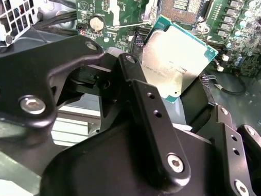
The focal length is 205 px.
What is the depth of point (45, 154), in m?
0.066
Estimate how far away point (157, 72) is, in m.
0.149
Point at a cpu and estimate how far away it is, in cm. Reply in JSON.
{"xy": [176, 62], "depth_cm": 14.3}
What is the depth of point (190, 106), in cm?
15.0
